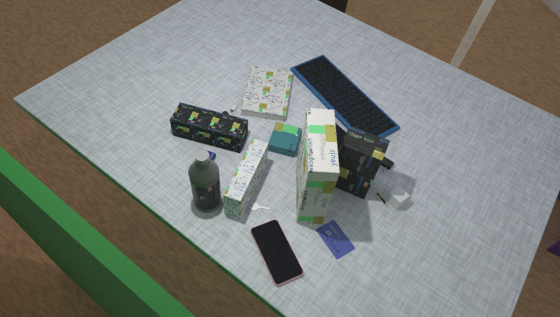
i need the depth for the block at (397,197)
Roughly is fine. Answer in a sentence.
The distance from the camera to the block at (397,197) is 988 mm.

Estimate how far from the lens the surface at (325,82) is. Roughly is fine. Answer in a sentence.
In this image, the depth of the surface at (325,82) is roughly 1234 mm.

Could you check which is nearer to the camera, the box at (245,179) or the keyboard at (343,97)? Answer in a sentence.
Weighing the box at (245,179) against the keyboard at (343,97) for camera distance, the nearer is the box.

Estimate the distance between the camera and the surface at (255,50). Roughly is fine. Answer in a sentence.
The range from the camera to the surface at (255,50) is 1324 mm.

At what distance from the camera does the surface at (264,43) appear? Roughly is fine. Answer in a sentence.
The surface at (264,43) has a depth from the camera of 1349 mm.

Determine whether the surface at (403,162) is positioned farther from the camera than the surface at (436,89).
No

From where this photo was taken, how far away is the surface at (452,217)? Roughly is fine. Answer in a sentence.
The distance between the lens and the surface at (452,217) is 1008 mm.

